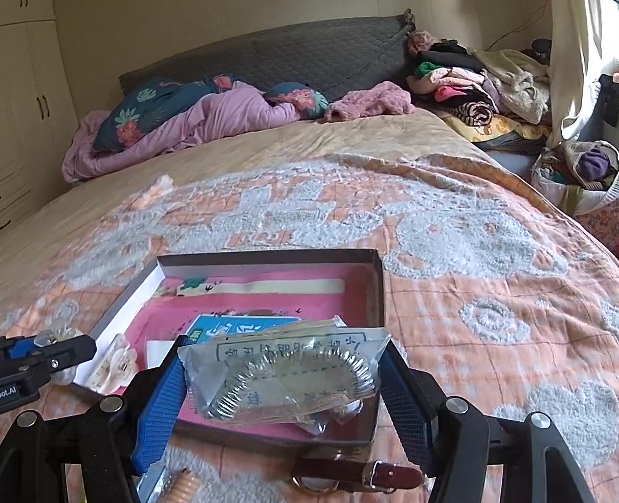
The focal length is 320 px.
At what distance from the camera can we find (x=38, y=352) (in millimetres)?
129

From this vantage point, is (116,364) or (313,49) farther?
(313,49)

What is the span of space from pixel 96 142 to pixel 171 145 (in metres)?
0.413

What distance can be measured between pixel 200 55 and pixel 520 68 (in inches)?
78.63

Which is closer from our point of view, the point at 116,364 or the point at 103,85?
the point at 116,364

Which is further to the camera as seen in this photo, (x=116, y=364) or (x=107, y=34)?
(x=107, y=34)

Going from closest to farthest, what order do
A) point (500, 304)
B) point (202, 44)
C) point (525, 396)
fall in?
point (525, 396)
point (500, 304)
point (202, 44)

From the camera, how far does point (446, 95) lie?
132.9 centimetres

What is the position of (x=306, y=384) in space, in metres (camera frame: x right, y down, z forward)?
(0.000, 0.043, 0.096)

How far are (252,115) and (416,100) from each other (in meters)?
0.953

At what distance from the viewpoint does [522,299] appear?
0.290m

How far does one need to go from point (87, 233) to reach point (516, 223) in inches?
35.83

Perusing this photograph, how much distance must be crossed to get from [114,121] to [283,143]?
3.030ft

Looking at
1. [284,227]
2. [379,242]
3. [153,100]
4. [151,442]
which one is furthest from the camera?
[153,100]

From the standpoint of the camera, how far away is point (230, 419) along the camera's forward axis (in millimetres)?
91

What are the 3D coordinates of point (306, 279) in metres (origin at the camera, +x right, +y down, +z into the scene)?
(-0.003, 0.033, 0.374)

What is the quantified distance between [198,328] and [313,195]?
0.372m

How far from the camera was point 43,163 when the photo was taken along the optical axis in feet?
5.947

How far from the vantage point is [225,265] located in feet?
1.298

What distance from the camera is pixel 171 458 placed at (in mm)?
198

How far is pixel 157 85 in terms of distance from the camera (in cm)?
140.6

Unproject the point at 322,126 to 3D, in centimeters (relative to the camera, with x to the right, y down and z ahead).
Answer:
(6.0, -53.7, 128.3)

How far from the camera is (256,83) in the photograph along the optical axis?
5.957 feet
